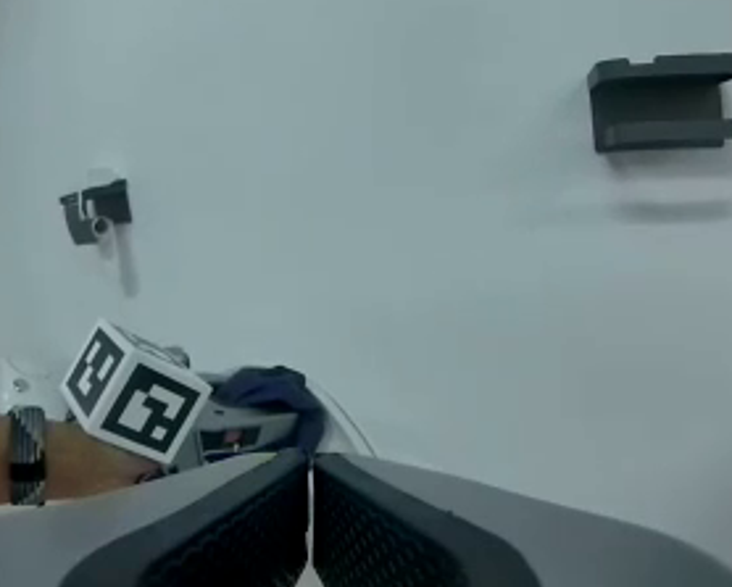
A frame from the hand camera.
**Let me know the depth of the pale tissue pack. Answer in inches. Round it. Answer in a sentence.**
This image doesn't seem to have a pale tissue pack in it.

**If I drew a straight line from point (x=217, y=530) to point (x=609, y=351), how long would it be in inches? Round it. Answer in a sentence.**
The segment joining point (x=217, y=530) and point (x=609, y=351) has a length of 23 inches.

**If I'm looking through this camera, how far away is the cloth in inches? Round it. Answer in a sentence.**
The scene depth at the cloth is 13 inches.

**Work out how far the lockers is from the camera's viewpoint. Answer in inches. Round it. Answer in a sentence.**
The camera can't see the lockers from here.

